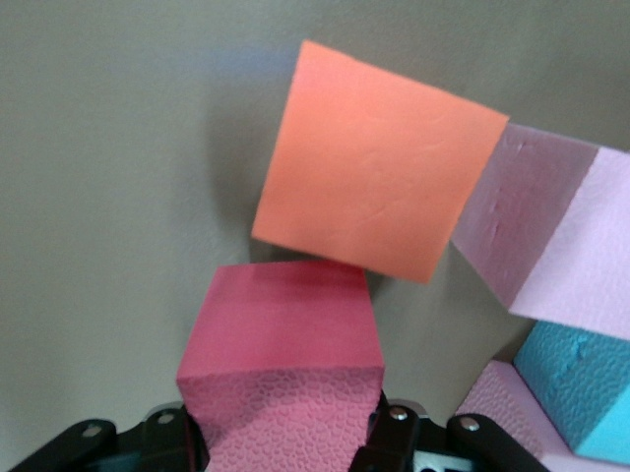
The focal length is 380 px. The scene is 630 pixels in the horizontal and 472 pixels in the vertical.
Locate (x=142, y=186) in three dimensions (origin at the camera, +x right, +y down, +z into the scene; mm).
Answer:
(-81, -24, 176)

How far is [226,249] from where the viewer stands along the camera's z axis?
19.0 centimetres

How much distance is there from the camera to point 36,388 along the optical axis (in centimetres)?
22.6

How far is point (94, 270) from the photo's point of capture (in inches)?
7.63

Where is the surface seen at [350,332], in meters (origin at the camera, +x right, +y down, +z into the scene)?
(0.011, 0.030, 0.121)

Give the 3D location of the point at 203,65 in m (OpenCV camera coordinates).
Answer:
(-0.047, -0.071, 0.155)

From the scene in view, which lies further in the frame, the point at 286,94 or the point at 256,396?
the point at 286,94

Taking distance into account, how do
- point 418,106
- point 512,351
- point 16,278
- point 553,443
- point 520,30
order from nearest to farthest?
1. point 418,106
2. point 520,30
3. point 553,443
4. point 16,278
5. point 512,351

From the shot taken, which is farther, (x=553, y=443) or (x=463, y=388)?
(x=463, y=388)

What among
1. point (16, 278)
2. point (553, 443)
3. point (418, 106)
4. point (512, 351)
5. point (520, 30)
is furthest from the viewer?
point (512, 351)

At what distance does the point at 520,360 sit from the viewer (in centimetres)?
21.7

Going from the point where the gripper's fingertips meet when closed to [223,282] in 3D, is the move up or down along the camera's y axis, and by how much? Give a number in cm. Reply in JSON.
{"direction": "up", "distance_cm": 4.2}

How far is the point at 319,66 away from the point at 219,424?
107mm

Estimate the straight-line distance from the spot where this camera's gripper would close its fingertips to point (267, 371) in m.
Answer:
0.060

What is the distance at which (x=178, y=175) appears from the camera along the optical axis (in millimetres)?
174

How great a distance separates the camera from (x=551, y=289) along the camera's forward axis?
0.413 feet

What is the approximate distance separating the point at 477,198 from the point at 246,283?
11.2 centimetres

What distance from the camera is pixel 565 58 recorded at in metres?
0.156

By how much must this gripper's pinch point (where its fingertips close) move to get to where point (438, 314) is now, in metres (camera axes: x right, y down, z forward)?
(0.077, -0.018, 0.044)

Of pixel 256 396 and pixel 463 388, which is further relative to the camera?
pixel 463 388

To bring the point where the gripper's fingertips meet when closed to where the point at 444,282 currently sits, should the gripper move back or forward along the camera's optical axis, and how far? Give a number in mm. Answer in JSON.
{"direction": "forward", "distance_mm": 36}

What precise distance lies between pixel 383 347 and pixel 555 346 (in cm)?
8.8

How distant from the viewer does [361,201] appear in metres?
0.113

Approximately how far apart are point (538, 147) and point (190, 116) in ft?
0.457

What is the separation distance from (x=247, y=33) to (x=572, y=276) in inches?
5.83

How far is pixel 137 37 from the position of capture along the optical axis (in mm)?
150

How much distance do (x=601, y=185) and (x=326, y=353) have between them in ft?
0.315
